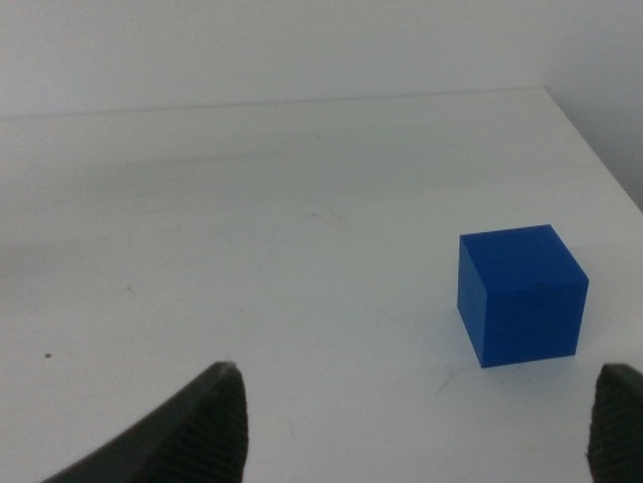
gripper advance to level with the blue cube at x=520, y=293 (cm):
16
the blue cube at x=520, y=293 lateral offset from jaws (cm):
5 right
